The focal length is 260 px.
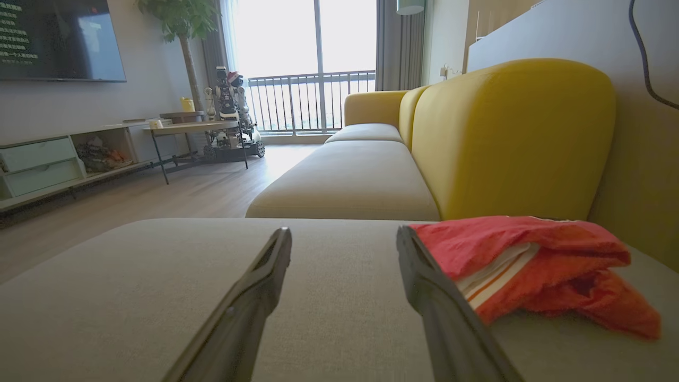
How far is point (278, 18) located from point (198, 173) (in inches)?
94.91

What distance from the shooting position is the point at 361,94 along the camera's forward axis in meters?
2.707

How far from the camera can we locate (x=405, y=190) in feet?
2.467

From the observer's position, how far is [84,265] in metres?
0.423

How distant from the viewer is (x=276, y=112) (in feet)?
13.094

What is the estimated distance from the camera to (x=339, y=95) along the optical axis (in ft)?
12.180

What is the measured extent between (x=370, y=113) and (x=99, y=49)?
2537 millimetres

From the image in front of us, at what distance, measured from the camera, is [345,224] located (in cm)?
50.3

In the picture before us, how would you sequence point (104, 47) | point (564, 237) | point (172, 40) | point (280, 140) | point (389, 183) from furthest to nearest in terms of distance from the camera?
point (280, 140)
point (172, 40)
point (104, 47)
point (389, 183)
point (564, 237)

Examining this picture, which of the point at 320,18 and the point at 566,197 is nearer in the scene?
the point at 566,197

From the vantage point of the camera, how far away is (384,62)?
3280mm

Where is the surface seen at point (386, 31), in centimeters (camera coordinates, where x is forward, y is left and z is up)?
(315.6, -57.0, 191.2)

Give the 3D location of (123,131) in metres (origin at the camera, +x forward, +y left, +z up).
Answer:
(2.245, 1.897, 0.510)

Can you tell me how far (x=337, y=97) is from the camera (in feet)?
12.226

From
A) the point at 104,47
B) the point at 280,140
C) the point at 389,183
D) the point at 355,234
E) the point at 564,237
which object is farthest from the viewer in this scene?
the point at 280,140

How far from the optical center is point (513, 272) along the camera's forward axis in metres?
0.270

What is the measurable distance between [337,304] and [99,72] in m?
3.114

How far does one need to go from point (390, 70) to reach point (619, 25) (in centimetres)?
304.1

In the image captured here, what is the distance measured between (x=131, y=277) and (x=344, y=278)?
31.5 centimetres

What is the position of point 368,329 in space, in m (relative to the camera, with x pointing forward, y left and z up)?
(0.270, -0.030, -0.145)

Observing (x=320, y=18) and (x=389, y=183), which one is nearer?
(x=389, y=183)

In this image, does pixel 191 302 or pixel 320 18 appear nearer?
pixel 191 302

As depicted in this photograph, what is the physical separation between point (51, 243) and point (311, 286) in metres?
1.867
